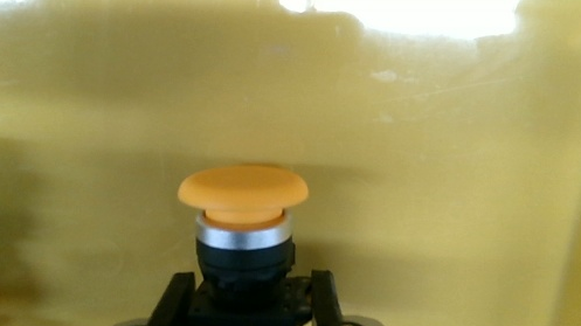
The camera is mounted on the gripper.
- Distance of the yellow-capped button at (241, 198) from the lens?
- The depth is 13 centimetres.
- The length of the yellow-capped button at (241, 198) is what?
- It's about 4 centimetres long.
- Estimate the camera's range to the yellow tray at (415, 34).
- Its depth is about 15 centimetres.
